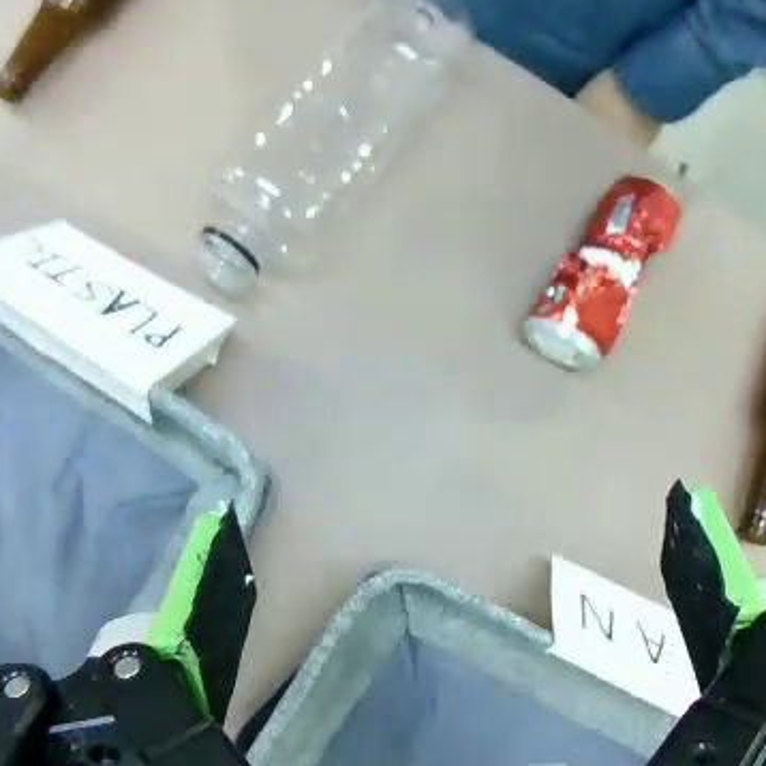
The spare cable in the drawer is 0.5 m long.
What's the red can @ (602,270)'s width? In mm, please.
48
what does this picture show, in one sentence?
A wrist camera view of a waste sorting setup, with a clear bottle and a crushed red can on a table near two labelled bins.
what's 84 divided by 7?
84 divided by 7 is 12.
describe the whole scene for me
A gripper with black and green fingers is over a light tabletop with two fabric-lined grey bins, each with a handwritten paper label. A clear plastic bottle and a crushed red can lie on the table, with parts of brown glass-like items at the left and right edges. Someone in blue clothing is at the far side of the table.
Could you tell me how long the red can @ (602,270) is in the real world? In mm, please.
134
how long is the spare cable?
The spare cable is 0.5 m long.
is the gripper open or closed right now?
Open, jaws wide apart.
